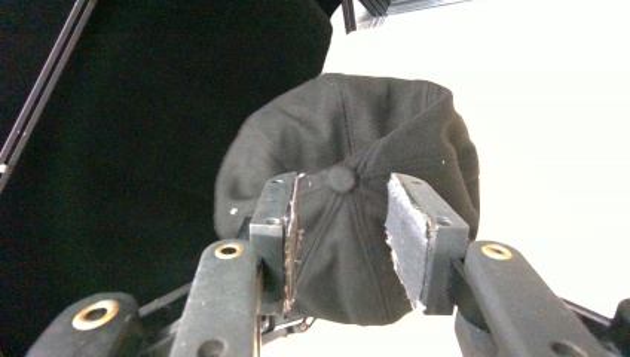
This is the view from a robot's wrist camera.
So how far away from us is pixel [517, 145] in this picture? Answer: 38.9 cm
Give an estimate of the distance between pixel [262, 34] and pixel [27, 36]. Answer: 68.2 cm
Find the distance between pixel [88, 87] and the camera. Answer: 93.7 cm
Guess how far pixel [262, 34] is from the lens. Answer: 120.4 cm
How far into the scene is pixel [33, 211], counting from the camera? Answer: 95.1 cm
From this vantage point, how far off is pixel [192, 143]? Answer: 116.9 cm
